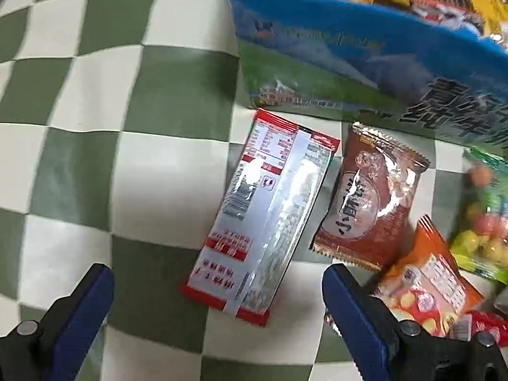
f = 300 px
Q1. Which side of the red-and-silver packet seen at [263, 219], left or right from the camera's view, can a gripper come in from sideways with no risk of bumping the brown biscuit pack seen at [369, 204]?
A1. Left.

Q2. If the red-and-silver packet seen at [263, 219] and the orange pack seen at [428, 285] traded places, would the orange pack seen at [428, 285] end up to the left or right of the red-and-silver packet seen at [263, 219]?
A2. Left.

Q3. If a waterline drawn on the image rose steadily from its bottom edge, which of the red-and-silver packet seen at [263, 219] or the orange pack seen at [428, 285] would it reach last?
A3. The red-and-silver packet.

